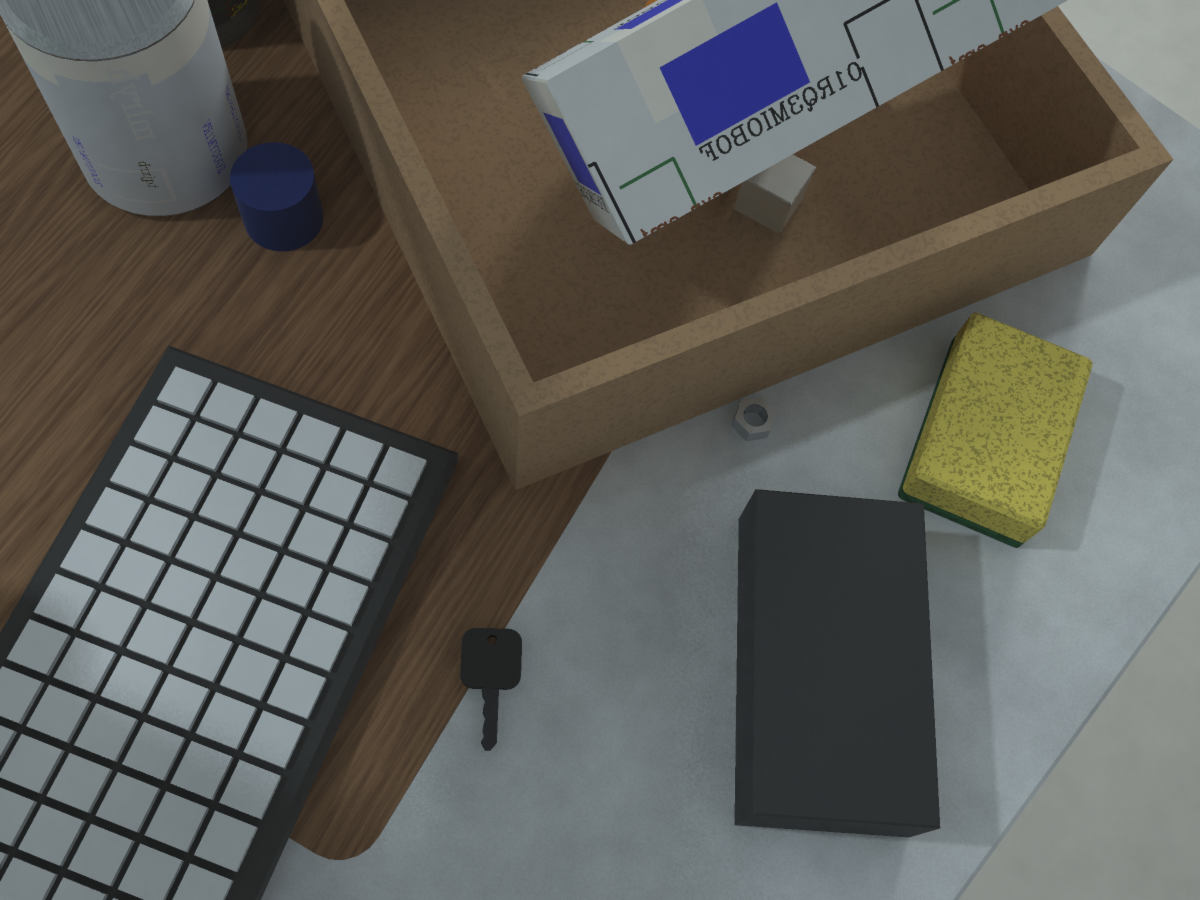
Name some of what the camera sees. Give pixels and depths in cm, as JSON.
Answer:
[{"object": "block", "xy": [775, 192], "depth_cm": 53.9}, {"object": "box", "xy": [834, 667], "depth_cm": 44.7}]

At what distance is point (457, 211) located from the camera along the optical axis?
1.805 feet

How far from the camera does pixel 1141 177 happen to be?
507mm

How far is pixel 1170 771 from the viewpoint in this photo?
1.413 metres

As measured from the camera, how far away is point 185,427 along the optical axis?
48.4cm

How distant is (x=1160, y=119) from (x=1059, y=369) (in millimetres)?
185

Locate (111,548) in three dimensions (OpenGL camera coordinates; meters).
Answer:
(-0.188, -0.038, -0.462)

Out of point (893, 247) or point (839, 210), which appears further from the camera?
point (839, 210)

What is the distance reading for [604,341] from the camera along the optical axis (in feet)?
1.740

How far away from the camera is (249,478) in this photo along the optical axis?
47.7 cm

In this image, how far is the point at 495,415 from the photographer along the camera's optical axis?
1.572ft

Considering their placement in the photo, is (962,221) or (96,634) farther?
(962,221)

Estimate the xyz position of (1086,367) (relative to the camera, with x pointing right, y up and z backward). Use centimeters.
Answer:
(21.0, 3.6, -51.8)

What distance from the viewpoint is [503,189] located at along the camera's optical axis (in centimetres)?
55.7

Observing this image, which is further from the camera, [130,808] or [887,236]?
[887,236]

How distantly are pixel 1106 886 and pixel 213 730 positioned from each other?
122.5 centimetres

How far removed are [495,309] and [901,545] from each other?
182 mm

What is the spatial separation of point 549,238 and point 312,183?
4.22 inches
